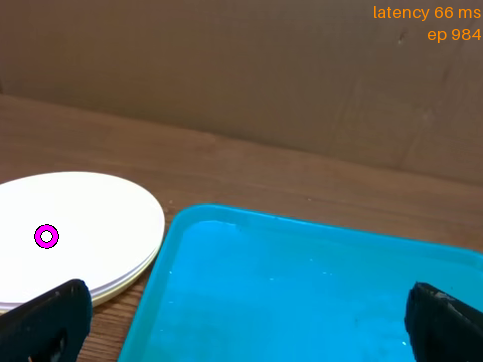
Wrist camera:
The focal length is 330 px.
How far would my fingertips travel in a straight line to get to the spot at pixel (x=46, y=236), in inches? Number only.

11.6

